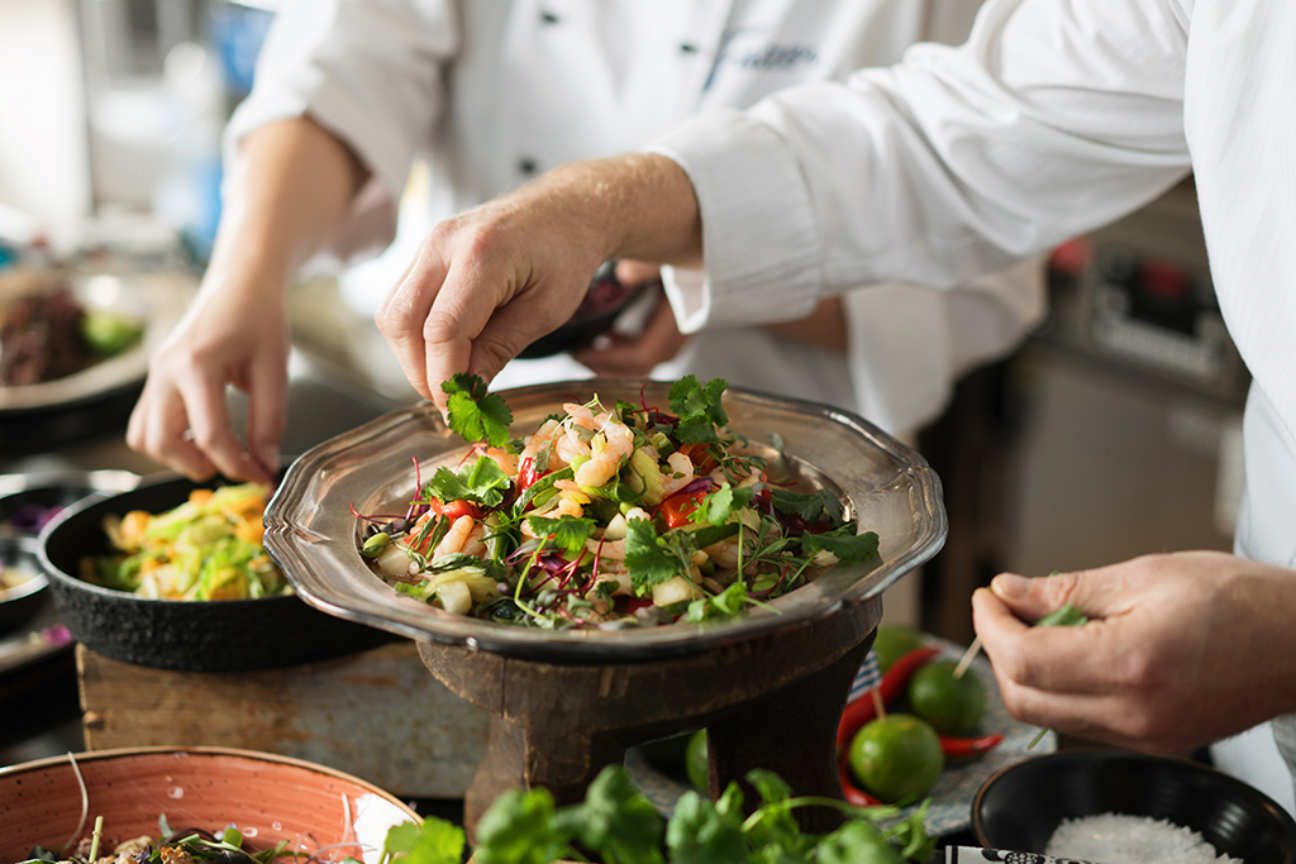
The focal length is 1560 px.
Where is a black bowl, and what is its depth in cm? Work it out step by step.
Location: (181, 617)
Opposite edges: (39, 550), (386, 641)
Size in the image = sqrt((386 - 39)^2 + (641 - 550)^2) = 359 px
True size: about 18.7 cm
Depth = focal length * true size / size in the image = 1560 * 18.7 / 359 = 81.3 cm
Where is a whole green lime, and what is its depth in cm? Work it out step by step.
Location: (897, 757)
Opposite edges: (848, 758), (943, 757)
Size in the image = sqrt((943 - 848)^2 + (758 - 757)^2) = 95 px
True size: about 4.9 cm
Depth = focal length * true size / size in the image = 1560 * 4.9 / 95 = 80.5 cm
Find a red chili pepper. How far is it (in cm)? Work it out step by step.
Location: (884, 691)
Opposite edges: (838, 738), (933, 645)
Size in the image = sqrt((933 - 838)^2 + (738 - 645)^2) = 133 px
True size: about 7.5 cm
Depth = focal length * true size / size in the image = 1560 * 7.5 / 133 = 88.0 cm
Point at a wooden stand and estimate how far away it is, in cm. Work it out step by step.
Location: (663, 703)
Opposite edges: (434, 677), (847, 696)
Size in the image = sqrt((847 - 434)^2 + (696 - 677)^2) = 413 px
True size: about 17.4 cm
Depth = focal length * true size / size in the image = 1560 * 17.4 / 413 = 65.7 cm
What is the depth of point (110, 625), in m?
0.81
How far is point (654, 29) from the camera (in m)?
1.15
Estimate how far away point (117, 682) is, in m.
0.84
